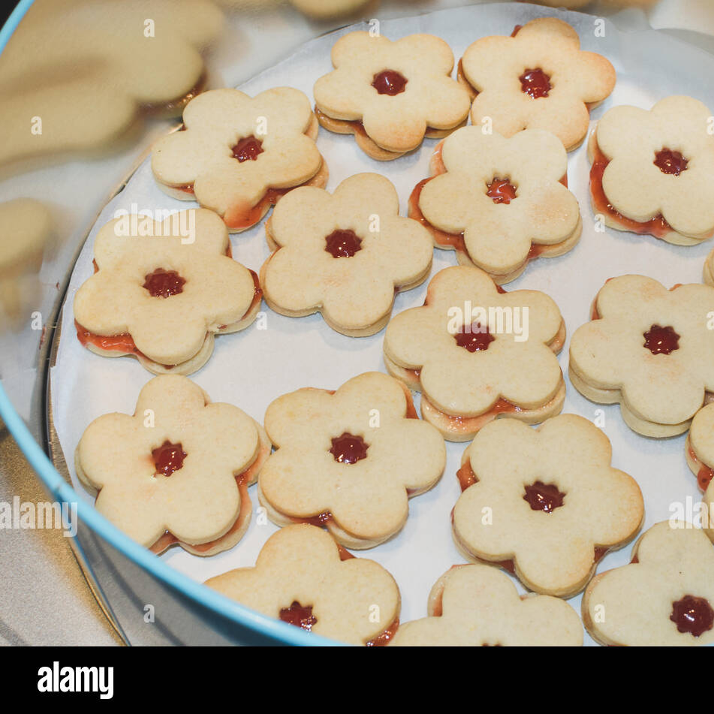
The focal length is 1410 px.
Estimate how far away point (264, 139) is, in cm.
43.4
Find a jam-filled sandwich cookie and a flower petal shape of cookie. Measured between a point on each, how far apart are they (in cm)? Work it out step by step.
Jam-filled sandwich cookie: pixel (174, 468), depth ≈ 38.0 cm
Flower petal shape of cookie: pixel (679, 593), depth ≈ 36.5 cm
Offset in the image plane ≈ 13.7 cm
Depth offset = 38.0 − 36.5 = 1.5 cm
Distance = √(offset in the image plane² + depth offset²) = √(13.7² + 1.5²) = 13.8 cm
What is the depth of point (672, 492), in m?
0.389
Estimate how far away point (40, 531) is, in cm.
38.6
